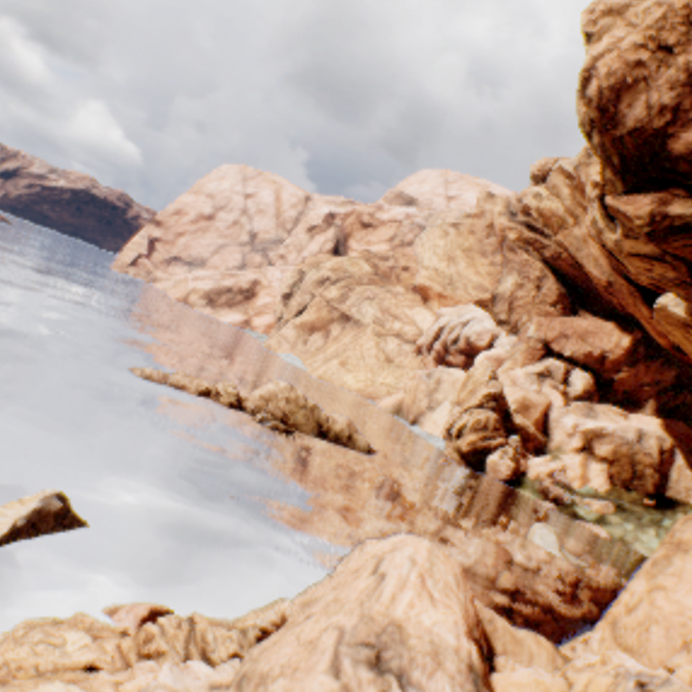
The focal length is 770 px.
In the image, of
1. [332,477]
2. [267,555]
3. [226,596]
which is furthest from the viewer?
[332,477]

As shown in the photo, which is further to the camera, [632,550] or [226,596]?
[632,550]

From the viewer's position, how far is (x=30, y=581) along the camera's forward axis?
60.9 feet

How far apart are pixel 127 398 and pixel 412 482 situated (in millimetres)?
18892

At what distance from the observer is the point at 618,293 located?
74.2m

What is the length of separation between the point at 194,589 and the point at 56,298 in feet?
170

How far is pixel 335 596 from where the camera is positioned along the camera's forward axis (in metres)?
10.9

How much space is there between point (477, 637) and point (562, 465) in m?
57.4

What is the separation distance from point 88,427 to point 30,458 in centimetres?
645

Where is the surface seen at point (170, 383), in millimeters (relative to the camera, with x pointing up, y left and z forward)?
(-2244, 11307, 48754)

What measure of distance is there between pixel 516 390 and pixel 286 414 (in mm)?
27800

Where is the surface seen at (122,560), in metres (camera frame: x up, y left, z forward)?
(-5.91, 6.35, 21.85)

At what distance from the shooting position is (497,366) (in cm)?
7720

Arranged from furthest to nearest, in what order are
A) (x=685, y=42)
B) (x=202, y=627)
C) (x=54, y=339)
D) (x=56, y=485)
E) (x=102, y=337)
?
(x=102, y=337)
(x=54, y=339)
(x=685, y=42)
(x=56, y=485)
(x=202, y=627)

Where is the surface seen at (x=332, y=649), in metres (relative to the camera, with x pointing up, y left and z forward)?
(-3.63, 0.22, 9.80)

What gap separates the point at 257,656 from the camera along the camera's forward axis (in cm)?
1098

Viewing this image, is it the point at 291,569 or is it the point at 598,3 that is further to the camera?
the point at 598,3

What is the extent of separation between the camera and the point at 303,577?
86.5ft

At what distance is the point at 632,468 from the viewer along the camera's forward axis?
2624 inches

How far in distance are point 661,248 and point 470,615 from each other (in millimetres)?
32815

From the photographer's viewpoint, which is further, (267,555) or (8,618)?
(267,555)

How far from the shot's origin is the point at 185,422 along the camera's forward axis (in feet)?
135

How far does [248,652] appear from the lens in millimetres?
11450
